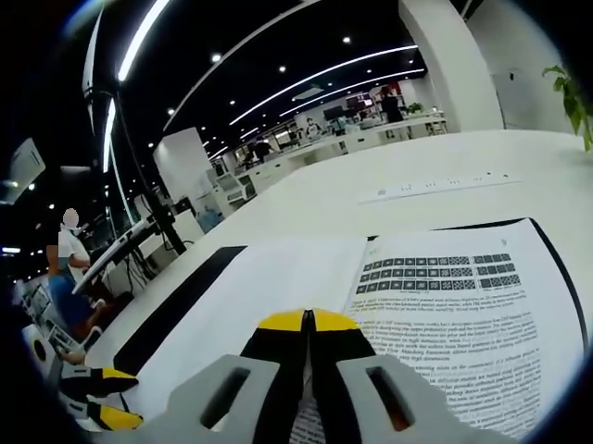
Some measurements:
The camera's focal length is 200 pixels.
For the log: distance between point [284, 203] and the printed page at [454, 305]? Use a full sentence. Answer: The direct distance between point [284, 203] and the printed page at [454, 305] works out to 0.423 m.
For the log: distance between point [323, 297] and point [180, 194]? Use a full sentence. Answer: The direct distance between point [323, 297] and point [180, 194] works out to 4.937 m.
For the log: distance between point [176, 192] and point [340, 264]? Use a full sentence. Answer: The direct distance between point [176, 192] and point [340, 264] works out to 5.032 m.
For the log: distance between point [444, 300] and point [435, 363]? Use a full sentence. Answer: The direct distance between point [444, 300] and point [435, 363] works out to 0.043 m.
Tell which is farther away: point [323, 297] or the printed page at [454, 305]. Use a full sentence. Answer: Out of point [323, 297] and the printed page at [454, 305], the one further from the camera is point [323, 297].
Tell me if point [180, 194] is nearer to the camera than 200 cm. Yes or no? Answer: no
